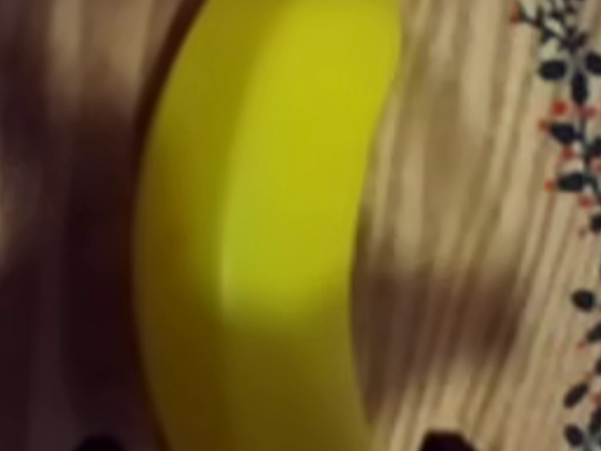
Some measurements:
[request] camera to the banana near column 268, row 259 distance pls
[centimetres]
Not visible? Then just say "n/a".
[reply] ~13 centimeters
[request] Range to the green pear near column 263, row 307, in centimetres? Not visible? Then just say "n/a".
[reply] n/a
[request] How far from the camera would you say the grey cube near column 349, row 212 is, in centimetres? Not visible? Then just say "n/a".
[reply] n/a
